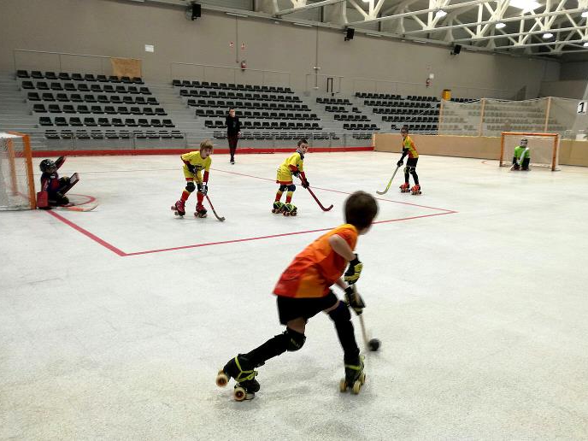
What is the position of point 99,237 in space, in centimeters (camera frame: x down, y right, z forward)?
(21, -250, 627)

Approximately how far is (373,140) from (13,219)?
21.6 m

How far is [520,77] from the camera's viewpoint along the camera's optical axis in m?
41.8

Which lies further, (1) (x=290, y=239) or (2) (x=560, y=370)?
(1) (x=290, y=239)

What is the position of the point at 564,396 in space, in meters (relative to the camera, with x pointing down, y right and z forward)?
(0.99, 1.51, 2.75)

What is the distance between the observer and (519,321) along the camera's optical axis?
3.80 metres

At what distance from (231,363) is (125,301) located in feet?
5.78

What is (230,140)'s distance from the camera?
1729 centimetres

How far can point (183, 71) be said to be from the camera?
25752 mm

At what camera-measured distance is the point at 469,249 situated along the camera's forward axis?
601 cm

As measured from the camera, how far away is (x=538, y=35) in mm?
40370

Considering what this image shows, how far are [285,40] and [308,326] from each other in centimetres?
2745

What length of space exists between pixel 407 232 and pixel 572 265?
2.10 m

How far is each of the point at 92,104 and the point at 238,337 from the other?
20756 mm

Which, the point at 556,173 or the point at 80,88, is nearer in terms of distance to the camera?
the point at 556,173

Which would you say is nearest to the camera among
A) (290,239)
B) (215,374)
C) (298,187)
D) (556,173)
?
(215,374)

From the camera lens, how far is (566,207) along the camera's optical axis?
9.30 meters

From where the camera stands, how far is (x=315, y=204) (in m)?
9.19

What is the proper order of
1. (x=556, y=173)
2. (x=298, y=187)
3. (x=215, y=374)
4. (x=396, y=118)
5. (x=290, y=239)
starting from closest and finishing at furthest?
(x=215, y=374) → (x=290, y=239) → (x=298, y=187) → (x=556, y=173) → (x=396, y=118)

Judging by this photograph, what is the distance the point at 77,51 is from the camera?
22.7 meters

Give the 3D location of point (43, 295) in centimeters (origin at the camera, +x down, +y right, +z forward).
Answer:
(64, -215, 418)

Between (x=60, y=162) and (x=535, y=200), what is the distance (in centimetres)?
917

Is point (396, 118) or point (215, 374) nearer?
point (215, 374)
